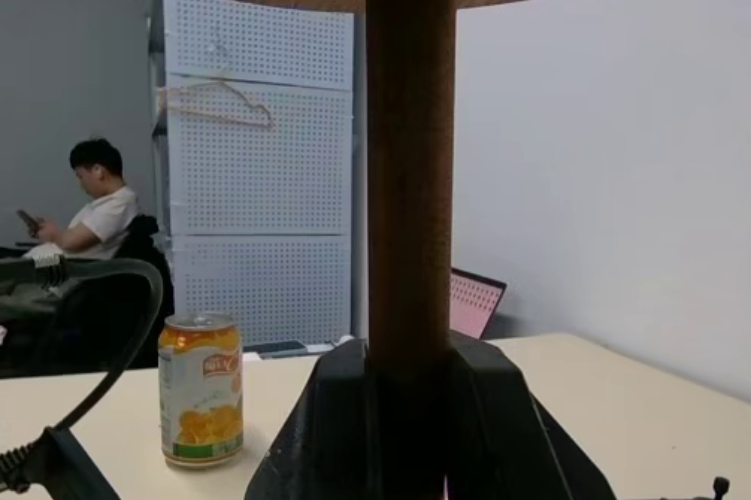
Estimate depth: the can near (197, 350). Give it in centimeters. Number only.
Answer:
43
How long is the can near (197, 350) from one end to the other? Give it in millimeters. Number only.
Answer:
116
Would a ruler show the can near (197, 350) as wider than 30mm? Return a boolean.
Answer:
true
